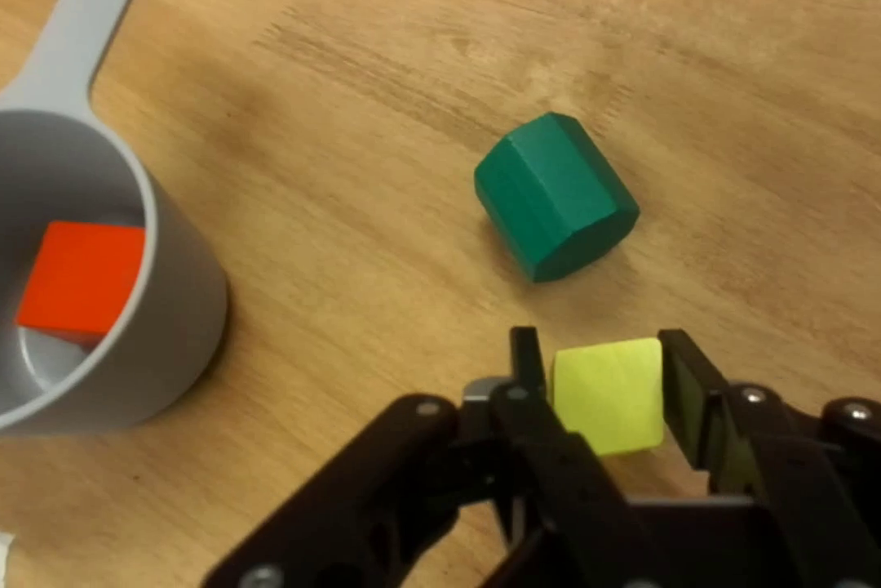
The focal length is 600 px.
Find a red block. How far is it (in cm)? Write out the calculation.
Position in the image: (82, 273)
Endpoints: (64, 338), (98, 223)
Size in pixels = sqrt((98 - 64)^2 + (338 - 223)^2) = 120 px
Real size ≈ 3.4 cm
Depth = focal length * real size / size in pixels = 600 * 3.4 / 120 = 17.0 cm
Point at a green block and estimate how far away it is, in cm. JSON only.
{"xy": [552, 196], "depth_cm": 16.8}
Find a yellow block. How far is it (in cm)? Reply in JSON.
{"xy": [608, 397], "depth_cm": 15.4}
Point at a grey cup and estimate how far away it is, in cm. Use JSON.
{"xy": [190, 326], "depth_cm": 16.8}
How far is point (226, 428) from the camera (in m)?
0.188
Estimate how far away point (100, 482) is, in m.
0.184
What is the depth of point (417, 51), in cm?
22.9
